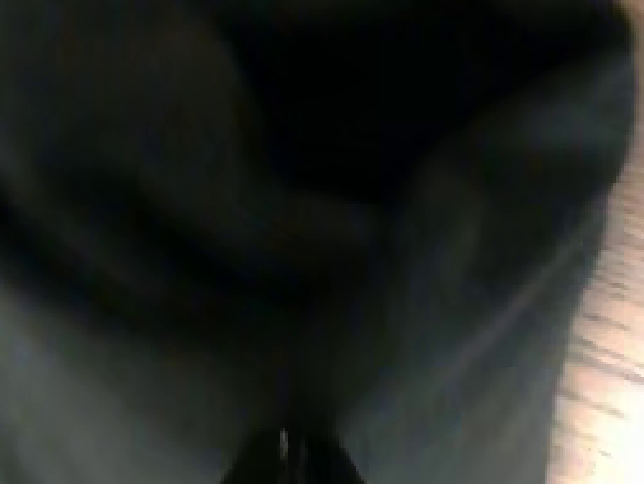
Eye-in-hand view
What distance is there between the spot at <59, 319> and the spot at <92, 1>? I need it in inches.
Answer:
Around 2.7 inches.
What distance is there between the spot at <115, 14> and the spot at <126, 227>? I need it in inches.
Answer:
Around 1.7 inches.
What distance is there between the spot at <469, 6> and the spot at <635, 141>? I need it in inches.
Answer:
Around 1.6 inches.
